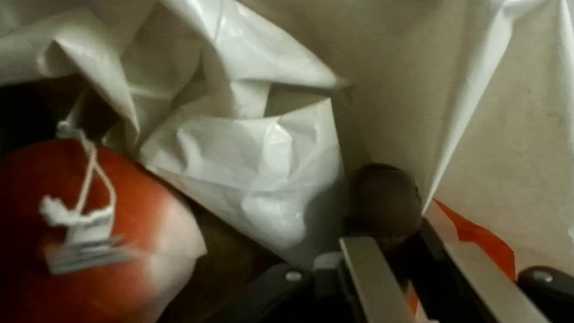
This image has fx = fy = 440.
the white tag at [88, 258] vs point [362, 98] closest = the white tag at [88, 258]
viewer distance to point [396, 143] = 14.1 cm
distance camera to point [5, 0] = 12.6 cm
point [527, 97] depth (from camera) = 13.5 cm
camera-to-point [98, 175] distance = 12.0 cm
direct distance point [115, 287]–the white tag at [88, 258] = 1.0 cm
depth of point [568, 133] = 13.4 cm
